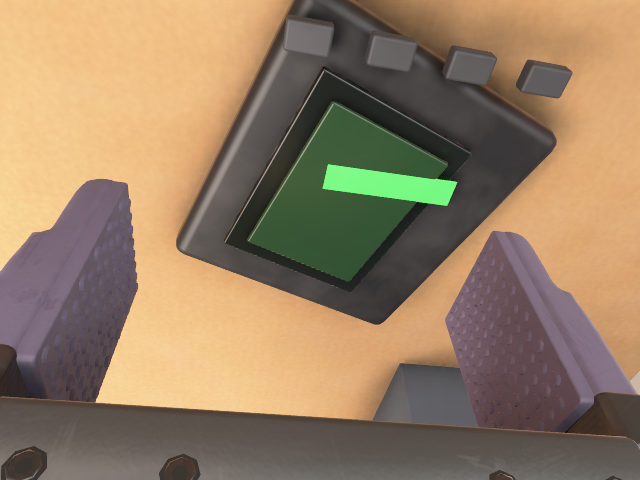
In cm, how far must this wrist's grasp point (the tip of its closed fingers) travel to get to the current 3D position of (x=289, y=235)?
20.8

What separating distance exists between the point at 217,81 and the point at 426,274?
0.719ft

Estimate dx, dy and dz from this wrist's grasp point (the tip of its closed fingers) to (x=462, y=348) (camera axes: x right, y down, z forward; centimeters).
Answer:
(4.4, 2.6, 0.2)

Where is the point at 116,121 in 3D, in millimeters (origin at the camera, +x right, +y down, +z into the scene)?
(-140, -81, 317)

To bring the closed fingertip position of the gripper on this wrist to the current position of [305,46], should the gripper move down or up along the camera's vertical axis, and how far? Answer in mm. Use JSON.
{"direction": "up", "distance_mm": 111}

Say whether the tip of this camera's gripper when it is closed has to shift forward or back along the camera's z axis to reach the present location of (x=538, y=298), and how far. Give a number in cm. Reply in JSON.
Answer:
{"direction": "back", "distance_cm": 2.4}

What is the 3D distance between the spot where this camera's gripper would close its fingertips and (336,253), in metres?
0.220

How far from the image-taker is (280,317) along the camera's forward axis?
1.482ft

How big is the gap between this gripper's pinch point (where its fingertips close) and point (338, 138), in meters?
0.173

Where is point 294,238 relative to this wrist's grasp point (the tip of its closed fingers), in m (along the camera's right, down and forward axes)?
(-0.015, -0.007, 0.209)

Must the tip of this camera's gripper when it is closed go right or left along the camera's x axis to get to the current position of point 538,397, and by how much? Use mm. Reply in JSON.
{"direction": "right", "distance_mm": 50}

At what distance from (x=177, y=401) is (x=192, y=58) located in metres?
0.400

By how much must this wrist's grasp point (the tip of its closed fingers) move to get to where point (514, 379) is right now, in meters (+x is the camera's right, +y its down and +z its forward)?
(0.048, 0.027, -0.024)

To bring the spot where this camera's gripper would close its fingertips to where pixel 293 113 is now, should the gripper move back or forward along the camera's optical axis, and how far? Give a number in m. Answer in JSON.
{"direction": "forward", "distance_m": 0.157}

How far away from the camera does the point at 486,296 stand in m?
0.125

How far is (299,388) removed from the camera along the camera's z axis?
53.1 cm

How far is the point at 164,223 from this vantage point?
1.227ft

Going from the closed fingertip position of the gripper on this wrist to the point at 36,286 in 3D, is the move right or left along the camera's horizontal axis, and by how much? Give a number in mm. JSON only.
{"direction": "left", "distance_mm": 47}

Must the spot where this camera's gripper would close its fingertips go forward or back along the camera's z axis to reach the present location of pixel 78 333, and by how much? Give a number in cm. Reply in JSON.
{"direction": "back", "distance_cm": 4.0}

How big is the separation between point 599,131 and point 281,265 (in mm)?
254
